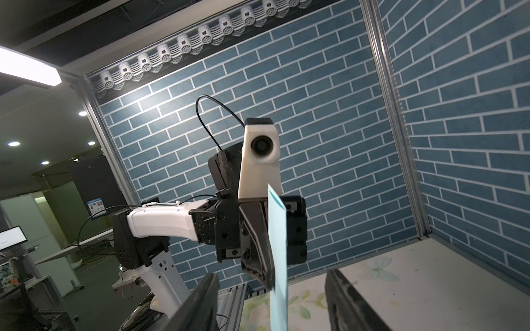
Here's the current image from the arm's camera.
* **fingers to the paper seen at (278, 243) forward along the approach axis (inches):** 1
